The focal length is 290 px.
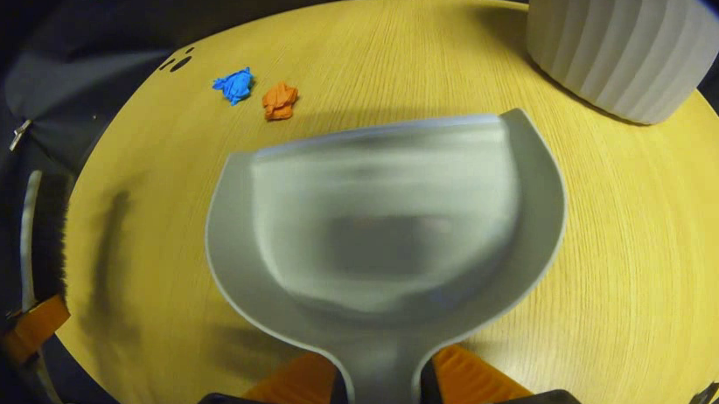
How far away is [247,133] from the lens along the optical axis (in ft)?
0.775

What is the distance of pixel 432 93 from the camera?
212 mm

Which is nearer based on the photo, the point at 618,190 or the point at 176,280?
the point at 618,190

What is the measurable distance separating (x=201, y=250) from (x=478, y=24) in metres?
0.403

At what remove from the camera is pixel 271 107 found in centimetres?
22.5

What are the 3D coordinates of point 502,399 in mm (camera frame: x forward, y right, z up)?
(65, 49, -78)

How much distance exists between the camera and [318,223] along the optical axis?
0.572 ft

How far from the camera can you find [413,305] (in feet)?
0.451

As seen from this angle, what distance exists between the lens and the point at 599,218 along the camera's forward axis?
13.3 cm

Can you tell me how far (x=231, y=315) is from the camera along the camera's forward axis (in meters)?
0.160

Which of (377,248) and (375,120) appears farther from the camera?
(375,120)

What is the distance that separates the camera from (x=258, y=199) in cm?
19.1

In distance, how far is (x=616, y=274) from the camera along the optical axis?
0.371 ft

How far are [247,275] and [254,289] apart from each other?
0.036 ft

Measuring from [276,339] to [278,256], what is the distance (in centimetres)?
6.0

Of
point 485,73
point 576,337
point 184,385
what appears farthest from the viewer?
point 485,73

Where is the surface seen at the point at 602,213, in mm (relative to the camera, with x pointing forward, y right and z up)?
(133, 160, -6)

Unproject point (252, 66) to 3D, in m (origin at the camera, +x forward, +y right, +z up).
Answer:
(0.303, -0.141, 0.199)

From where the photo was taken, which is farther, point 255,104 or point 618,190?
point 255,104

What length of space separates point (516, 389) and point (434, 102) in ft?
0.718

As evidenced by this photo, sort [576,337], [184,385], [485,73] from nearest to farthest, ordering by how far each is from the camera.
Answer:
[576,337] → [184,385] → [485,73]

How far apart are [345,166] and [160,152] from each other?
247 millimetres

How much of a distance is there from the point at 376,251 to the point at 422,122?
0.098 metres
